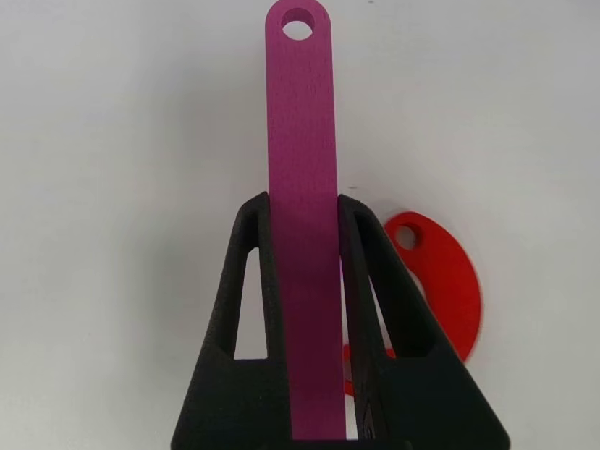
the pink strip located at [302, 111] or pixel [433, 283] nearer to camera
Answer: the pink strip located at [302, 111]
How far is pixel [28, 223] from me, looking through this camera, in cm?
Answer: 17.1 cm
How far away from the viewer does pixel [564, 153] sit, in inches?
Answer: 7.5 in
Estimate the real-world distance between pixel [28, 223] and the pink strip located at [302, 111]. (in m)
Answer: 0.118 m
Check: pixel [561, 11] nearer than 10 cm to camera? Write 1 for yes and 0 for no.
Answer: 0
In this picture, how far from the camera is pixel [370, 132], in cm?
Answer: 18.7 cm
